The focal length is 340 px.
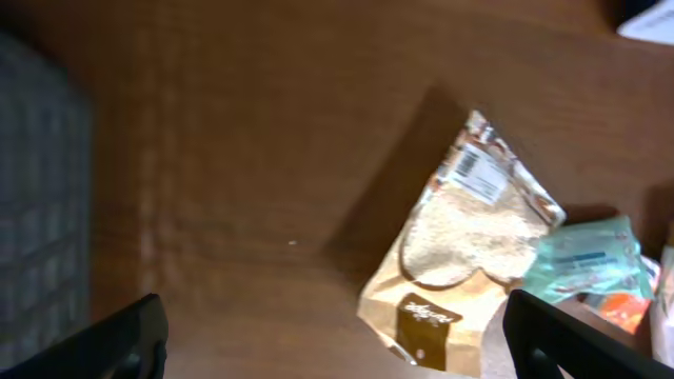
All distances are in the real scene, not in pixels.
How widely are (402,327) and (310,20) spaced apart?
0.29 m

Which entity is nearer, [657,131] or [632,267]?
[632,267]

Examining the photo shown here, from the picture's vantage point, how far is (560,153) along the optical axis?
0.35 meters

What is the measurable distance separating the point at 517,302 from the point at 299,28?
0.952ft

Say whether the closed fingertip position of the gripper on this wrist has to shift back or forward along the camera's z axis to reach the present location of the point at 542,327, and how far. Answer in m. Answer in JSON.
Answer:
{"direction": "back", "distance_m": 0.017}

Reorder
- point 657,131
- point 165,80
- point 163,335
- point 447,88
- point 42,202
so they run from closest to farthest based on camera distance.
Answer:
point 163,335, point 42,202, point 165,80, point 447,88, point 657,131

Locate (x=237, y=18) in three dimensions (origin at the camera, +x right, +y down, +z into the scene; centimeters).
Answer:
(-8.9, -15.1, 29.9)

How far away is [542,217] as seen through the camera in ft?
1.03

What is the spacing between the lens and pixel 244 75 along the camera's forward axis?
1.002ft

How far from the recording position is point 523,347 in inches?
3.36

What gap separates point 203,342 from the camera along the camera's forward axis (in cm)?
33.2

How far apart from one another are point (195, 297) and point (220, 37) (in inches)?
9.48

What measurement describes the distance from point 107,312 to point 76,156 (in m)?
0.15

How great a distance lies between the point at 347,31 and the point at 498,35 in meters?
0.15

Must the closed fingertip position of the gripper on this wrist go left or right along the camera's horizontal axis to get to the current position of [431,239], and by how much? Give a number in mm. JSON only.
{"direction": "right", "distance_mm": 86}

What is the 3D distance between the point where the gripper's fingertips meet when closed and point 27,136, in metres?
0.24

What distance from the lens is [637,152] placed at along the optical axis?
35.8cm

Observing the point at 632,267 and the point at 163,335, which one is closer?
the point at 163,335

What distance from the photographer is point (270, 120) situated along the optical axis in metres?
0.31

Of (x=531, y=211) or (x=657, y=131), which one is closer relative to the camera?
(x=531, y=211)

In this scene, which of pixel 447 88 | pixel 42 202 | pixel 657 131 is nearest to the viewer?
pixel 42 202

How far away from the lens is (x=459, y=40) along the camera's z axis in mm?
323

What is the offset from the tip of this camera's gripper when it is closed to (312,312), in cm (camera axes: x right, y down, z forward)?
(-2.5, 8.8, 24.5)

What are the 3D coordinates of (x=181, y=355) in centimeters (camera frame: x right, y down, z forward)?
(-15.3, 16.1, 33.1)

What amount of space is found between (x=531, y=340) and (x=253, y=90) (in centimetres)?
28.7

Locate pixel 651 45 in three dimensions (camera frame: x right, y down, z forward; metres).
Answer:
(0.318, -0.147, 0.344)

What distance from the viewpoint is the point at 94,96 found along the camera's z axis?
29.3 cm
